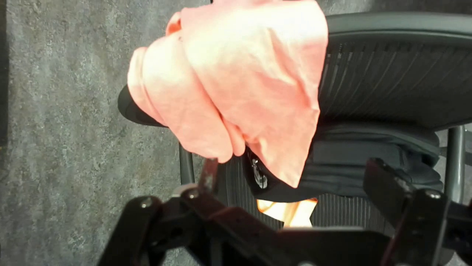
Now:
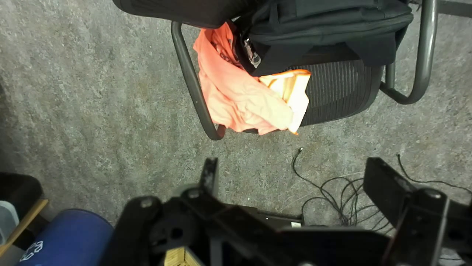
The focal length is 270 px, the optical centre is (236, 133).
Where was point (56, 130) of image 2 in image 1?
[41, 194]
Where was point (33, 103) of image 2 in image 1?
[29, 162]
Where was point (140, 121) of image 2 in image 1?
hidden
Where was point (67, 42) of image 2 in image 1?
[85, 113]
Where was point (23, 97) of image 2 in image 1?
[23, 154]
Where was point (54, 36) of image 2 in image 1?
[75, 105]
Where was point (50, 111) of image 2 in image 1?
[43, 172]
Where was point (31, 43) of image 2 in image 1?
[52, 106]
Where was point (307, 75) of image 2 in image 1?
[314, 202]
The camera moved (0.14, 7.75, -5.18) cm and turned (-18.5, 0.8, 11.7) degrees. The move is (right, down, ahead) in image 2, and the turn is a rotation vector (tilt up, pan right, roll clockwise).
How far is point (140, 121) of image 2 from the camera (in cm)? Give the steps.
Same point in image 1: hidden, so can't triangulate
Depth by eye ~ 157.8 cm
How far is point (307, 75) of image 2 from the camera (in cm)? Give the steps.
Same point in image 1: (314, 202)
Lens distortion: small
Without the rotation = (314, 202) rotated by (18.5, -0.8, -11.7) degrees = (312, 97)
Disparity in y = 97 - 75 = 22 px
Pixels from centre = 97 - 133 = -36 px
Depth = (focal length * move down - pixels from centre * move ahead) / disparity = (270 * 7.75 - (-36) * (-5.18)) / 22 = (2092.5 - 186.48) / 22 = 1906.02 / 22 = 86.6 cm
